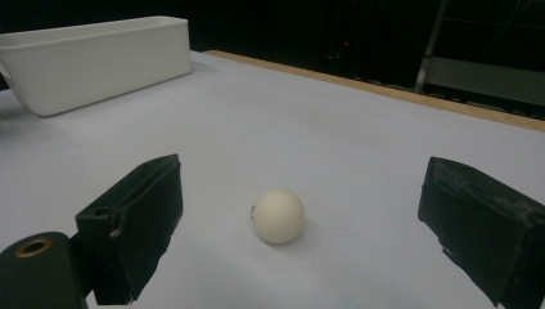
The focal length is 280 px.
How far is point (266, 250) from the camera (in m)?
0.206
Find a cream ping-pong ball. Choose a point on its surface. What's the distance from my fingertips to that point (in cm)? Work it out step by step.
Where the fingertips would meet: at (294, 170), depth ≈ 11.2 cm
Cream ping-pong ball: at (276, 209), depth ≈ 19.5 cm
Forward = object depth − fingertip depth = 19.5 − 11.2 = 8.3 cm
Right of the fingertips ≈ -0.5 cm
Down from the fingertips ≈ 3.2 cm
Straight-line distance = √(forward² + right² + down²) = √(8.3² + (-0.5)² + 3.2²) = 8.9 cm
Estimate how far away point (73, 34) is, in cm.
44.1
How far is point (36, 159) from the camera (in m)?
0.302
